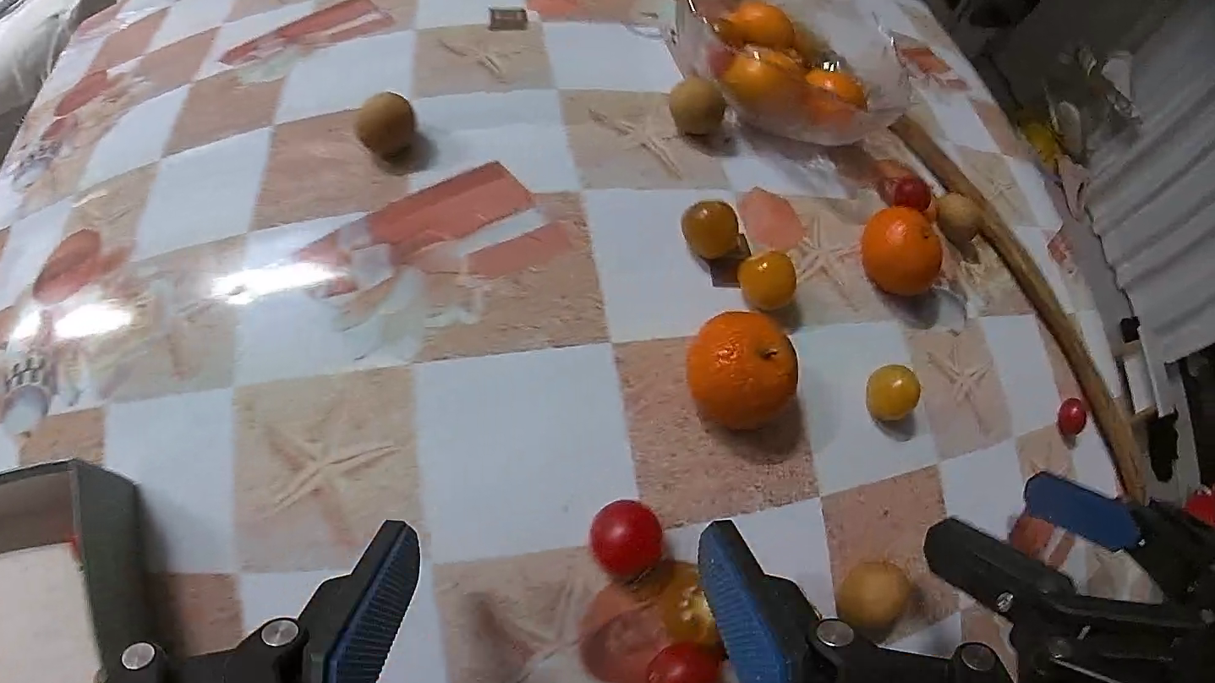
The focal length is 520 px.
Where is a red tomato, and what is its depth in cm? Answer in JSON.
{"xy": [626, 537], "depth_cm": 13.8}
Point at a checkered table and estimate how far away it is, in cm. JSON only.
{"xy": [520, 442], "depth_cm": 16.1}
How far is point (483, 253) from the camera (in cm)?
17.9
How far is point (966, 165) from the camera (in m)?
0.237
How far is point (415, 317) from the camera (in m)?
0.170
